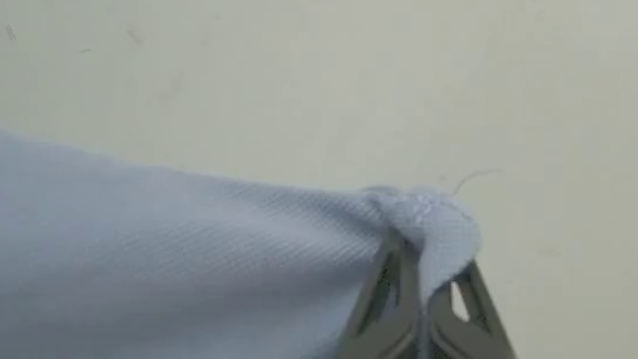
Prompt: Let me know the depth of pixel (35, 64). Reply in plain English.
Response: Maybe 59.0 cm.

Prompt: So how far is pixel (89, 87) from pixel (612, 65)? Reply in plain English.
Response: It's about 51.2 cm.

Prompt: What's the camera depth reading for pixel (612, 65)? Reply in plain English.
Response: I'd say 54.0 cm.

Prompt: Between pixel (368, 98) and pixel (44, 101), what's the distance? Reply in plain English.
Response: Roughly 30.4 cm.

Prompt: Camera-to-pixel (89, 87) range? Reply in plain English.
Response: The depth is 59.4 cm.

